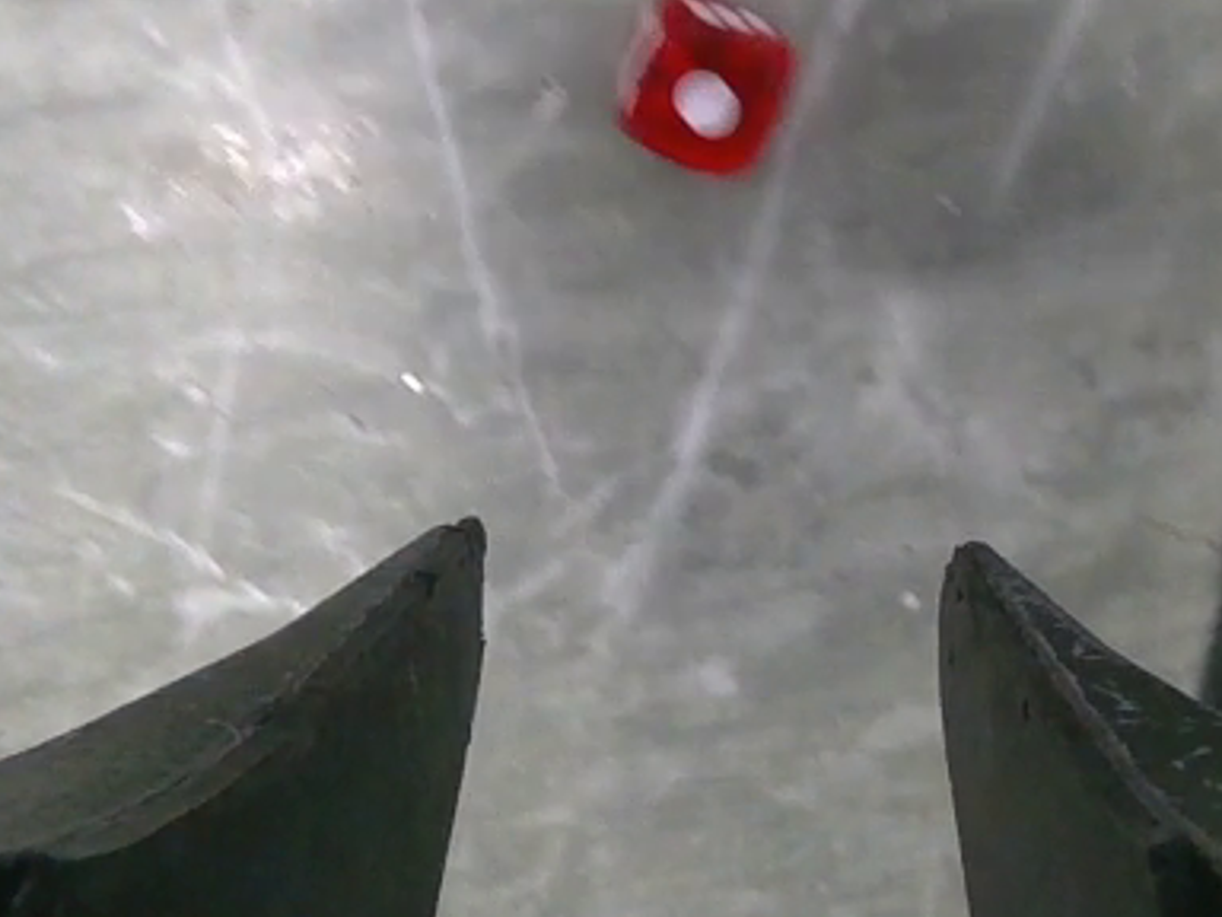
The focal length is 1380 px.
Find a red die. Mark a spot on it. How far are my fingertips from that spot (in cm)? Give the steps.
Where the fingertips would meet: at (710, 562), depth ≈ 14.9 cm
Red die: at (708, 65), depth ≈ 16.2 cm
Ahead = object depth − fingertip depth = 16.2 − 14.9 = 1.3 cm
Right of the fingertips ≈ -0.1 cm
Down from the fingertips ≈ -5.7 cm
Straight-line distance = √(ahead² + right² + down²) = √(1.3² + (-0.1)² + (-5.7)²) = 5.8 cm
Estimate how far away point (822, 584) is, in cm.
22.1
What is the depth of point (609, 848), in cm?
24.4
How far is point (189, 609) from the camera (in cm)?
21.1
